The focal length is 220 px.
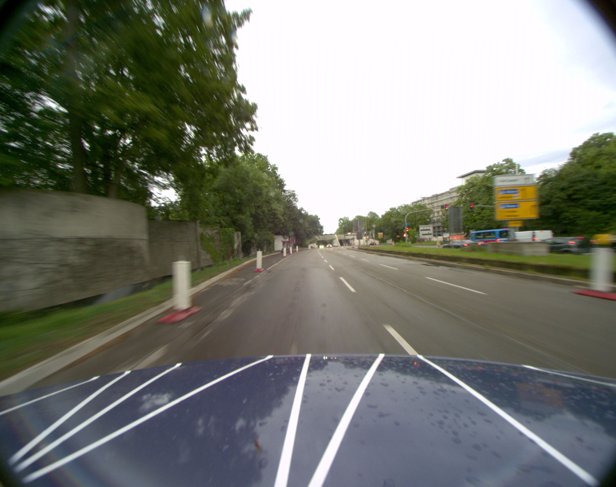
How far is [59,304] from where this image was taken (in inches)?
268

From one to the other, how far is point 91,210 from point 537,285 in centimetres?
1596

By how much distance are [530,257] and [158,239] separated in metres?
21.0

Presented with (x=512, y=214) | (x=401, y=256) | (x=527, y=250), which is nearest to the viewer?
(x=527, y=250)

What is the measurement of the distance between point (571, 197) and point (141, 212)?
140 ft

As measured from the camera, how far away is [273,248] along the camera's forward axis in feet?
162

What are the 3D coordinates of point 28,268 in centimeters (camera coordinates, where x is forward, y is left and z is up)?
(642, 833, -66)

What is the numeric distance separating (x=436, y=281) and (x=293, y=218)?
54.5 meters

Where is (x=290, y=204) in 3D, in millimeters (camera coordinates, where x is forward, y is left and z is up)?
(61067, 5322, 11652)

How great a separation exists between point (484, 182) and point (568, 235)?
2573cm

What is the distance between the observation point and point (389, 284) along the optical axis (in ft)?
28.8

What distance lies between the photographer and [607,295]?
5.70 meters

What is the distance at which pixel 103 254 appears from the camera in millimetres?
7755

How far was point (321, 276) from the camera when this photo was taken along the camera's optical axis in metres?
11.5

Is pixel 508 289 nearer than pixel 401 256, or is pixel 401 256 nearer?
pixel 508 289

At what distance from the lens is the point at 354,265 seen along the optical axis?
55.5 feet

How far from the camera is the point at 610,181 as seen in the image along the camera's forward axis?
24256 millimetres

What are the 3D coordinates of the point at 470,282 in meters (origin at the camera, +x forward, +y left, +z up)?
(8.80, -6.56, -1.47)

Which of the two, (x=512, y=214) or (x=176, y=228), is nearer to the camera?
(x=512, y=214)

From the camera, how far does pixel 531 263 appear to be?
962 centimetres

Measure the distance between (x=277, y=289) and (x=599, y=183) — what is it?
4098 cm

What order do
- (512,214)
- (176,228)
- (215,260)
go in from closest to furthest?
(512,214), (176,228), (215,260)
